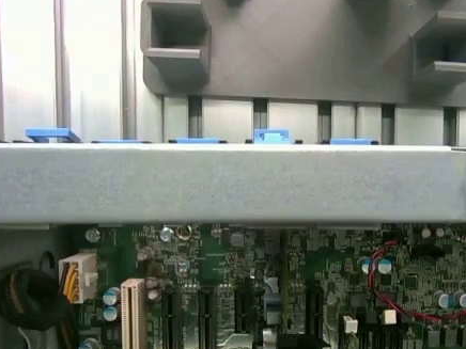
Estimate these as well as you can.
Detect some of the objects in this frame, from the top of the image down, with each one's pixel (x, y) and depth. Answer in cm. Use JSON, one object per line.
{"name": "blue plastic clip", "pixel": [260, 136], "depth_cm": 13.0}
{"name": "white power connector", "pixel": [84, 284], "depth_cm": 21.9}
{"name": "black memory slot", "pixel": [314, 292], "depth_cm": 24.0}
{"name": "black memory slot", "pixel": [246, 296], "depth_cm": 24.3}

